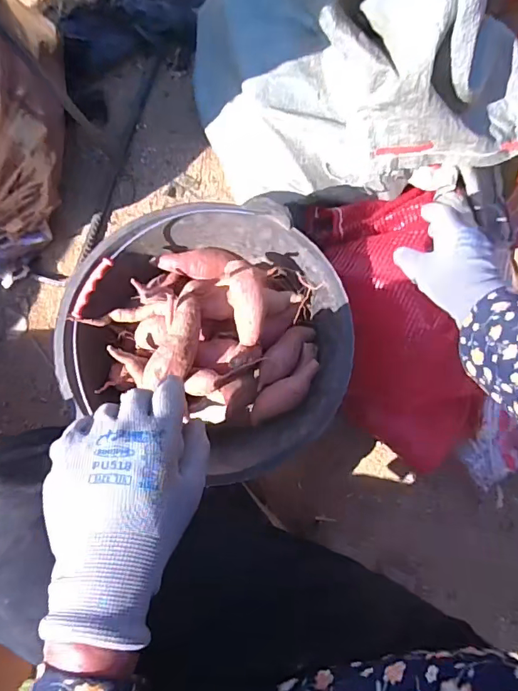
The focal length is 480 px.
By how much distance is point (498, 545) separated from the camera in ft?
2.24

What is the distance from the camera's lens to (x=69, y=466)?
0.27m

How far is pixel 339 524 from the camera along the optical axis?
66.3cm

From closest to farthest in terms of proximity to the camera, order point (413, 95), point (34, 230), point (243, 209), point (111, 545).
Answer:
point (111, 545) < point (413, 95) < point (243, 209) < point (34, 230)

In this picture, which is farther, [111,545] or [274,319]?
[274,319]

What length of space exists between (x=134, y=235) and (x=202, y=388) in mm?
185

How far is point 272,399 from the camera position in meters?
0.55

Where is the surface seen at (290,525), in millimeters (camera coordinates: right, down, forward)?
(44, 252, 671)

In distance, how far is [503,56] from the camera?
51.7cm

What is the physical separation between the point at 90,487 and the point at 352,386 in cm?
41.6

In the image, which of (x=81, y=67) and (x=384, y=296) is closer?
(x=384, y=296)

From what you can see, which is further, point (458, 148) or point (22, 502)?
point (458, 148)

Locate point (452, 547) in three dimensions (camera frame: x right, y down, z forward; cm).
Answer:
(26.8, 28.1, 67.1)

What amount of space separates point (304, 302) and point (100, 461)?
0.34 meters

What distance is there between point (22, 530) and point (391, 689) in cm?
20.5

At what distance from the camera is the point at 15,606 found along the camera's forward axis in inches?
10.58

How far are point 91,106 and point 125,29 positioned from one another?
0.12 metres

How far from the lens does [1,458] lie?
0.961ft

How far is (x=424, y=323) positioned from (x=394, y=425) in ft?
0.48

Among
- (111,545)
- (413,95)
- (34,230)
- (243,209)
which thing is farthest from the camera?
(34,230)

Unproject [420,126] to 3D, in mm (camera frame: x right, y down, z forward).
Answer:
(169, -230, 506)

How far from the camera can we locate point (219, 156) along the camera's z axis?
0.67 m

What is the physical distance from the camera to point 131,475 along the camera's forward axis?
26.1cm
